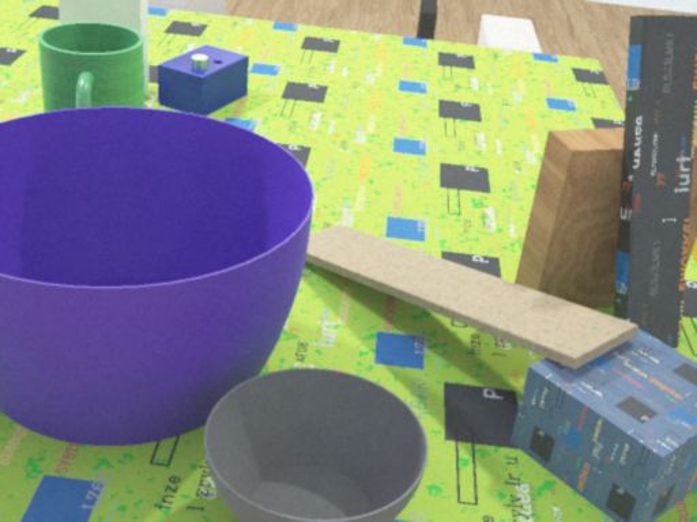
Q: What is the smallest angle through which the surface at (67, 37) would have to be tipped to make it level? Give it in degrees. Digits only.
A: 90
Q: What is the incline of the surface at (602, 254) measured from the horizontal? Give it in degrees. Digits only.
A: 90
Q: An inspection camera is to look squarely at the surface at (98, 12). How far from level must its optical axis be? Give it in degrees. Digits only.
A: 0
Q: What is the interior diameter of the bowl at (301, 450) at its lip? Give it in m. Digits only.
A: 0.101
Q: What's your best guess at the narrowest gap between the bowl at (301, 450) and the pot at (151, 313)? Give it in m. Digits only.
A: 0.014
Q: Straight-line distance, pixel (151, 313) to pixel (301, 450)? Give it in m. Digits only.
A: 0.114
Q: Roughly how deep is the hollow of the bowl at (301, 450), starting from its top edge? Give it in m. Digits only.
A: 0.045
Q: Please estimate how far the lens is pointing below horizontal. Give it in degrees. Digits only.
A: 31
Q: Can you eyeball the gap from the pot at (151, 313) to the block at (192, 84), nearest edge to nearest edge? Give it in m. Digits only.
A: 0.262
